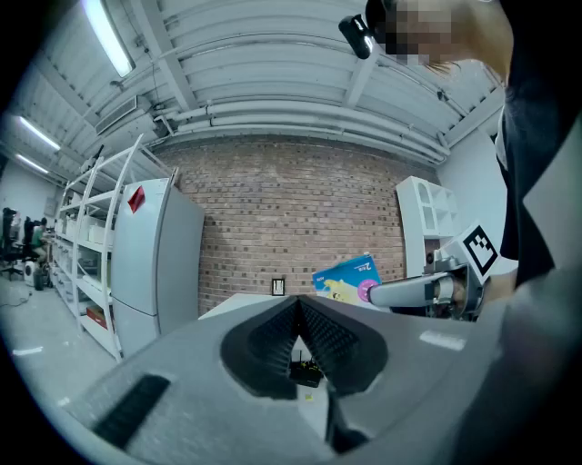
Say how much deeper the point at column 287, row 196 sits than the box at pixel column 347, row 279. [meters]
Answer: 1.15
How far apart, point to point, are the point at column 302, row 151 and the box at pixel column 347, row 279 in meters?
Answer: 1.61
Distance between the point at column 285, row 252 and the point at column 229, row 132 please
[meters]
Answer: 1.64
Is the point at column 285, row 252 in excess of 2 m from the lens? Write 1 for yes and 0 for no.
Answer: 0
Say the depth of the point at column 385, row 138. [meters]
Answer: 1.36
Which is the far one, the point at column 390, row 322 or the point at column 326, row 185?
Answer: point at column 326, row 185
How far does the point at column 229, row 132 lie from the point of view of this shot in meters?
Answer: 1.43
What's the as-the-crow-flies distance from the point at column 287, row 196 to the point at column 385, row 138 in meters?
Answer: 1.48
